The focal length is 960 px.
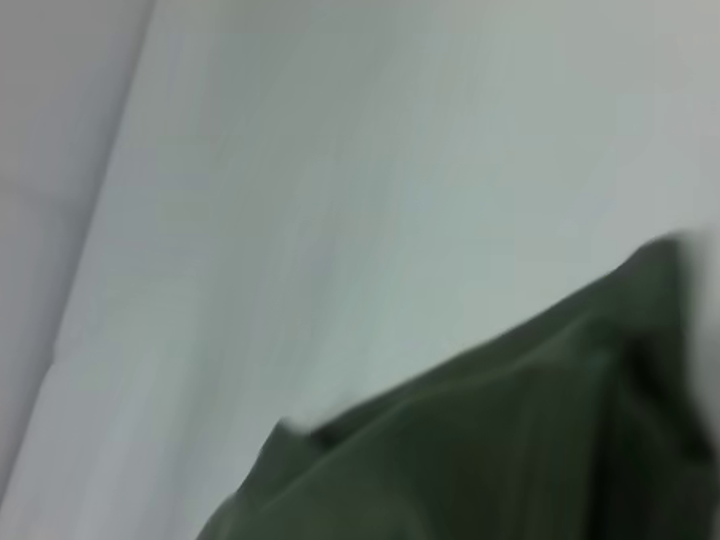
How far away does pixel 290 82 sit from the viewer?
27.60 inches

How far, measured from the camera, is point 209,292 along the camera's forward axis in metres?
0.67

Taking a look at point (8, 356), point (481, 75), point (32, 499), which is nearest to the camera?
point (481, 75)

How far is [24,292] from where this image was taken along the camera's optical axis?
3.420 feet

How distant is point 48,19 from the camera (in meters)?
1.16

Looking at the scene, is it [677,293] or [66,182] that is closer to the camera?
[677,293]

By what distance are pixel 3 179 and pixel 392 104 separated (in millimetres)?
669

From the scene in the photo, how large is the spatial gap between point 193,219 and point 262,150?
0.11m

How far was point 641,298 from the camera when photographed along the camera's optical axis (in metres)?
0.30

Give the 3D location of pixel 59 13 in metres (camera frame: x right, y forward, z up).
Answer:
(-0.362, 1.174, 0.308)

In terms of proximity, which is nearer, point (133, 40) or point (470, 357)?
point (470, 357)

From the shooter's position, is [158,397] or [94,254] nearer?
[158,397]

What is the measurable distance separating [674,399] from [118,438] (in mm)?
513

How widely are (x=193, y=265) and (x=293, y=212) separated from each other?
0.15m

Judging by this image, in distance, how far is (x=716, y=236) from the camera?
303 millimetres

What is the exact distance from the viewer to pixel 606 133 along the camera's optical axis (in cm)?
37.0

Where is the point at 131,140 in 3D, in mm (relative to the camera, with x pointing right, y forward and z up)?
(-256, 1081, 144)

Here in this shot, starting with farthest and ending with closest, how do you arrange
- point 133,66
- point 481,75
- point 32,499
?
point 133,66 > point 32,499 > point 481,75

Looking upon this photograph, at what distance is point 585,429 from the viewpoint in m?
0.28

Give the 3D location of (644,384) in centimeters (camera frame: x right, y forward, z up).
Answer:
(8.3, 28.8, -3.4)

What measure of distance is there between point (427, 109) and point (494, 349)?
175 mm

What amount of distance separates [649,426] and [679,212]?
0.08 m

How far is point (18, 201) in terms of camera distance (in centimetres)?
106.9
